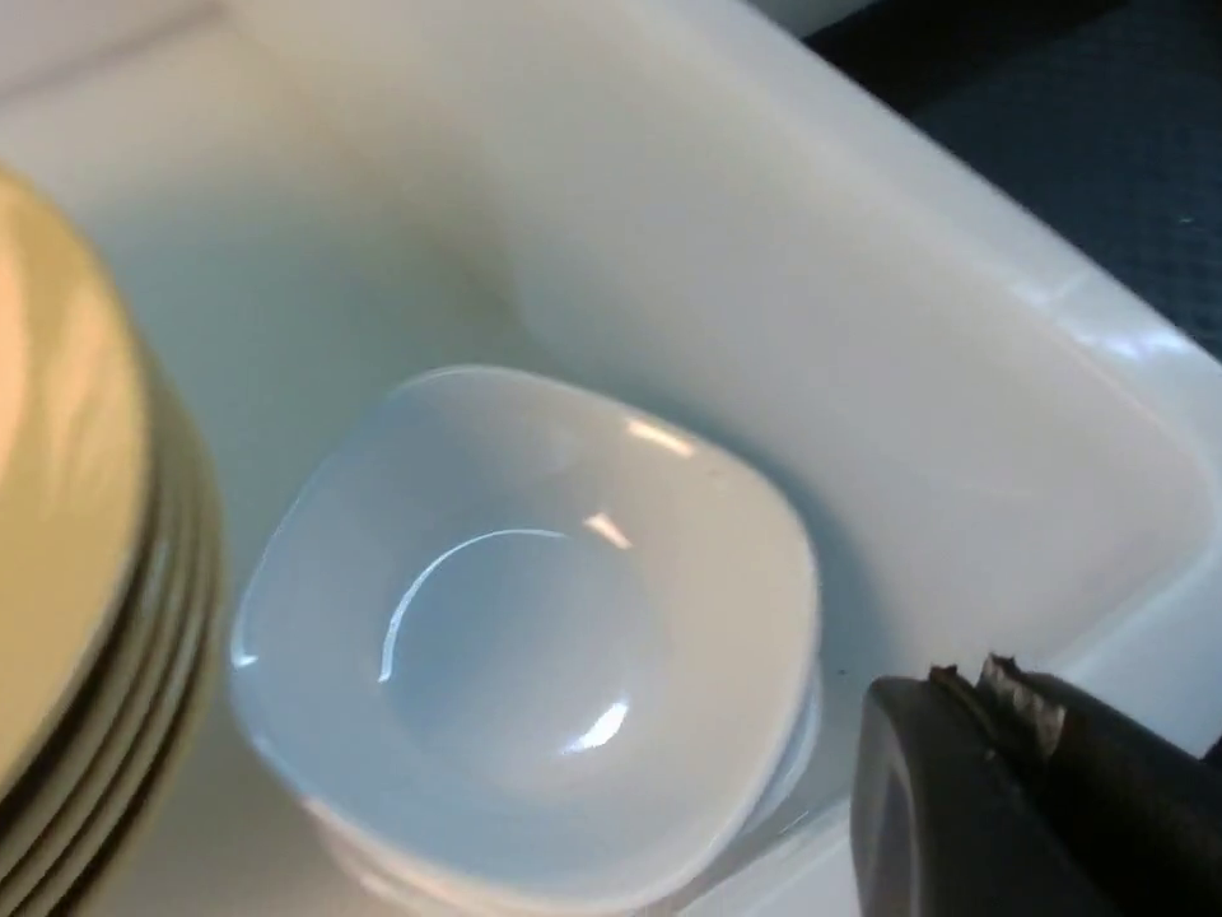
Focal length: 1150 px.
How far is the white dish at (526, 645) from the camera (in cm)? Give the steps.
True size ≈ 13.4 cm
Opposite edges: (282, 521), (773, 766)
Size in pixels = √((773 - 282)² + (766 - 521)²) = 549 px
Depth = focal length × true size / size in pixels = 1150 × 13.4 / 549 = 28.1 cm
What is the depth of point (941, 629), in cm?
28.1
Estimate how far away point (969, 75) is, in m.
0.462
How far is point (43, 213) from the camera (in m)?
0.244
